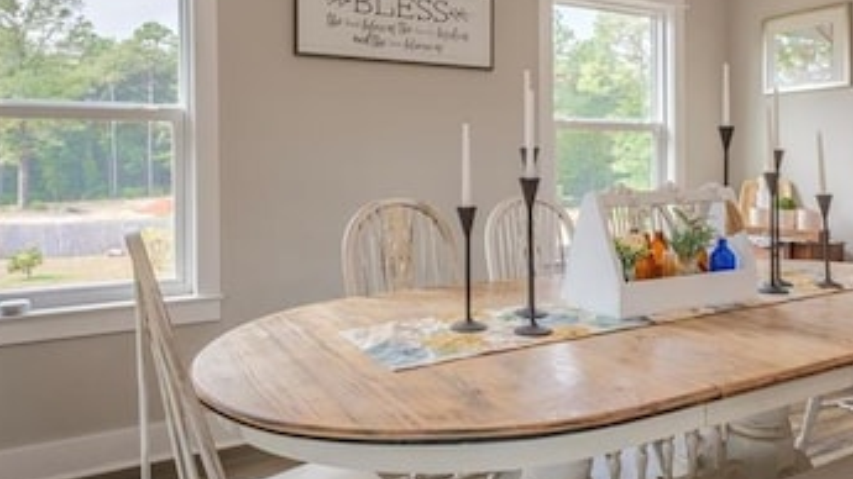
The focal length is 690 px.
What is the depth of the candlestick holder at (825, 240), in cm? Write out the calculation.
Edges: (822, 192), (830, 289)
Actual span ≈ 28.9 cm
Apparent span = √((830 − 822)² + (289 − 192)²) = 97 px
Depth = focal length × actual span / apparent span = 690 × 28.9 / 97 = 205.6 cm
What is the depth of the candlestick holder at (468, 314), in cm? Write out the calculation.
Edges: (468, 204), (468, 333)
Actual span ≈ 29.2 cm
Apparent span = 333 − 204 = 129 px
Depth = focal length × actual span / apparent span = 690 × 29.2 / 129 = 156.2 cm
